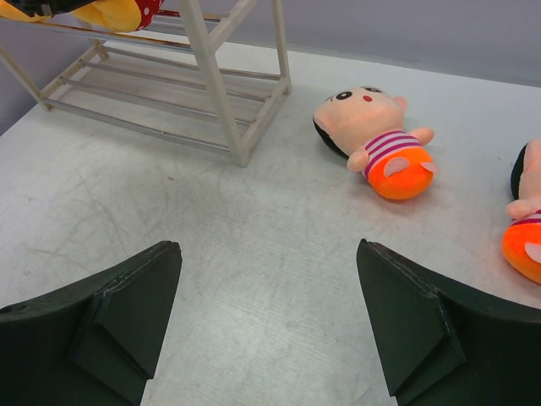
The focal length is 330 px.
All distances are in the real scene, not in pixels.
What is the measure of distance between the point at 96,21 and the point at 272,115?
0.915 ft

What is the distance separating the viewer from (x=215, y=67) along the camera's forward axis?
1.205ft

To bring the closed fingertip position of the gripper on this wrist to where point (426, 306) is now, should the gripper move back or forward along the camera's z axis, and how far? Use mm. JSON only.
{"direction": "back", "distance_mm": 67}

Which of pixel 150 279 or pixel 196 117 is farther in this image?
pixel 196 117

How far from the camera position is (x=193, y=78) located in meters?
0.64

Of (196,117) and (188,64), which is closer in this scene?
(196,117)

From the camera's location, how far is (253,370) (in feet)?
1.13

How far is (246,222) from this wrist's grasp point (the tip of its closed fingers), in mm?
300

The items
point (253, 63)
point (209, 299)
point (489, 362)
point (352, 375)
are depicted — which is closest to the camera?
point (489, 362)

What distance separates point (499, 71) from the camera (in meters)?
0.55

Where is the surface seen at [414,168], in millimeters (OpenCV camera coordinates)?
(166, -38, 378)

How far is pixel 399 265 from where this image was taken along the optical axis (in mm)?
107

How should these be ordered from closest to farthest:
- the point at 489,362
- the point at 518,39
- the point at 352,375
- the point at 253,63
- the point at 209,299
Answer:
the point at 489,362 → the point at 352,375 → the point at 209,299 → the point at 518,39 → the point at 253,63

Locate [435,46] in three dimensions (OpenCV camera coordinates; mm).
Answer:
(286, -267, 565)

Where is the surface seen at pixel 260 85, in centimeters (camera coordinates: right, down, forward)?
(-1.4, -20.9, 59.4)

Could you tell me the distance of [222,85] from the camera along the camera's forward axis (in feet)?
1.28

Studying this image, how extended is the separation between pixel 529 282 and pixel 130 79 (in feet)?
2.38

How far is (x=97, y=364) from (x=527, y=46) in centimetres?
67.5

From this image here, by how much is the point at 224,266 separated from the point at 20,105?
0.58 m

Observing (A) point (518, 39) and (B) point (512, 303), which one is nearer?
(B) point (512, 303)

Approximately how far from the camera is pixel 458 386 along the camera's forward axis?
70 mm

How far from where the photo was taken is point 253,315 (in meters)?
0.38

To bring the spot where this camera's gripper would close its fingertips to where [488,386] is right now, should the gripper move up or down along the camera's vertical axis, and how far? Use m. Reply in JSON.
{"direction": "down", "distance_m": 0.017}

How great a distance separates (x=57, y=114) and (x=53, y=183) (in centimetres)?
18.4

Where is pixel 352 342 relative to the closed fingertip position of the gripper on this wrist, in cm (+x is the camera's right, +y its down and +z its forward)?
(9.0, 12.9, 19.8)

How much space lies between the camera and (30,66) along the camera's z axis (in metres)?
0.66

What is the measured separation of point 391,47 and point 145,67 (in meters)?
0.48
